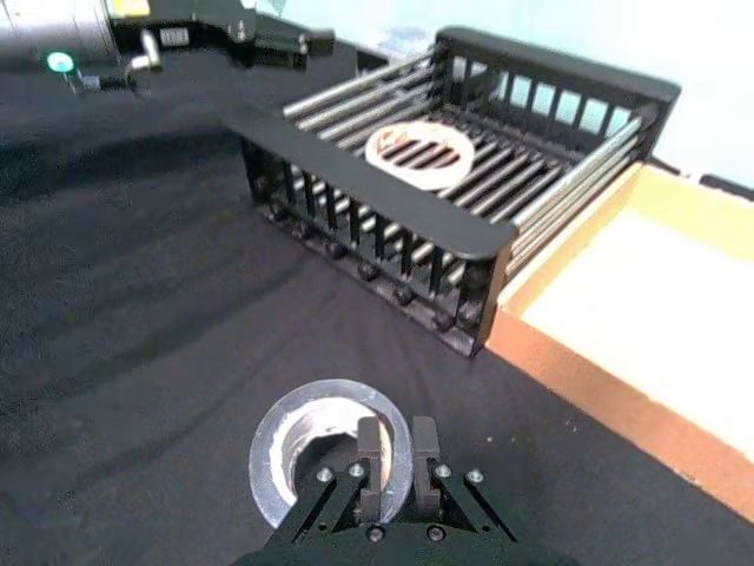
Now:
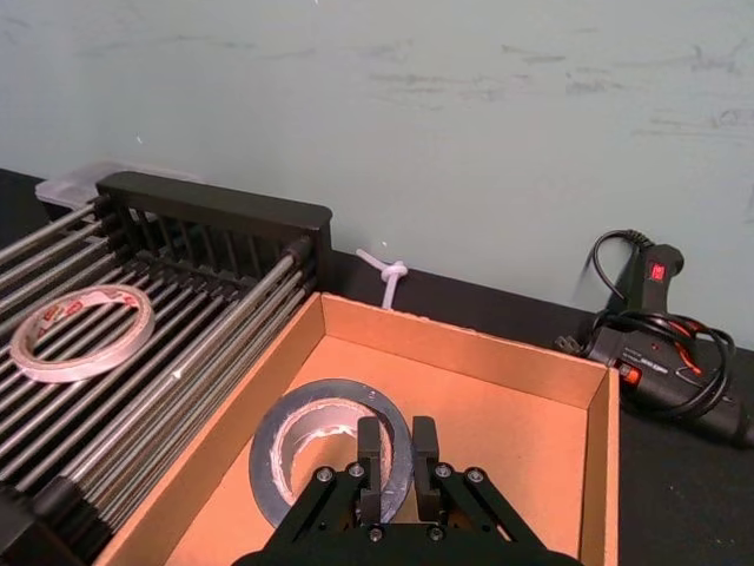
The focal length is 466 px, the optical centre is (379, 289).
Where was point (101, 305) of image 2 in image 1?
[419, 142]
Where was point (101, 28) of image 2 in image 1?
out of view
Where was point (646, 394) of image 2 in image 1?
out of view
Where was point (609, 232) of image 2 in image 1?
out of view
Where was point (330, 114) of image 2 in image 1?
out of view
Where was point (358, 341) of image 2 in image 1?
[656, 219]
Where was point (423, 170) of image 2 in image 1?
out of view
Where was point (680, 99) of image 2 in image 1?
out of view
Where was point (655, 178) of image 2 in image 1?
out of view
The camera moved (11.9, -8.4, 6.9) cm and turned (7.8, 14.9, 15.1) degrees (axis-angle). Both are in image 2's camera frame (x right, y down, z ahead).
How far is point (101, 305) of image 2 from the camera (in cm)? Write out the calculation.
Same point in image 1: (419, 142)
Lens distortion: small
With the camera's turn undone = (419, 142) rotated by (-7.8, -14.9, -15.1) degrees = (267, 217)
Shift in x = 267 − 101 = 166 px
Pixels from centre = 267 − 379 = -112 px
Depth = (focal length × move right − pixels from centre × move ahead) / shift = (466 × 11.9 − (-112) × 6.9) / 166 = (5545.4 − (-772.8)) / 166 = 6318.2 / 166 = 38.1 cm
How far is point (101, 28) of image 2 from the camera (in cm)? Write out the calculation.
Same point in image 1: out of view, so can't triangulate
Estimated depth ≈ 43.2 cm
